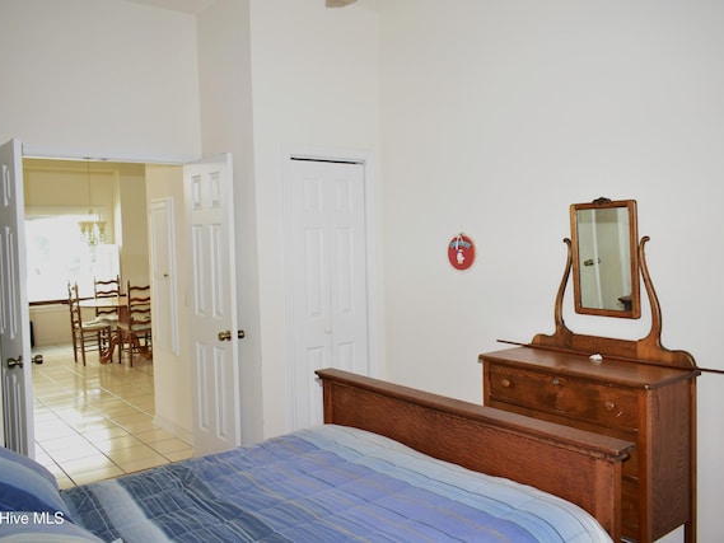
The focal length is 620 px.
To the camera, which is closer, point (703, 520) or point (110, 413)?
point (703, 520)

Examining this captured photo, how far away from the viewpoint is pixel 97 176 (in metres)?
9.63

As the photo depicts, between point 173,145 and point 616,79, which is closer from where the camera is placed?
point 616,79

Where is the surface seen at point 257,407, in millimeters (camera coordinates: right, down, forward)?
(-660, 860, 3926)

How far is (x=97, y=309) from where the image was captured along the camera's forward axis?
9.09 metres

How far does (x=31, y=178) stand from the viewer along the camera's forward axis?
9048 millimetres

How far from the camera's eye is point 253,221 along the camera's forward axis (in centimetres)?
388

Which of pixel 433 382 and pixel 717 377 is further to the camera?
pixel 433 382

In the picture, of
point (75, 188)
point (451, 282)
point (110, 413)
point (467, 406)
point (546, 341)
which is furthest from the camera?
point (75, 188)

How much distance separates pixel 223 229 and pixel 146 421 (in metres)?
2.51

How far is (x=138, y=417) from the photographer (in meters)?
5.59

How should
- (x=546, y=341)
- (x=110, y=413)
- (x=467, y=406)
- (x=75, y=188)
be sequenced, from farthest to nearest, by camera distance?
(x=75, y=188), (x=110, y=413), (x=546, y=341), (x=467, y=406)

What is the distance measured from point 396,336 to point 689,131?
91.7 inches

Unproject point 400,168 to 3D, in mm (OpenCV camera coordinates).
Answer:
(265, -717, 4335)

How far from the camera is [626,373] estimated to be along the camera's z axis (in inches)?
107

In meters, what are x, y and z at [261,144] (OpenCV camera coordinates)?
(-0.62, -0.79, 3.85)

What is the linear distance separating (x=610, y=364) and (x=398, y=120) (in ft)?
7.29

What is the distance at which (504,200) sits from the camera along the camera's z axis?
3.60m

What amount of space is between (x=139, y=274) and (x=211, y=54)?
5.60 metres

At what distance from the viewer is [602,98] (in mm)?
3080

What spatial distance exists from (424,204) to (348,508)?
8.65 feet

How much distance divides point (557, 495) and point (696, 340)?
1274mm

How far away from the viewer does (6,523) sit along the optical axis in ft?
4.36
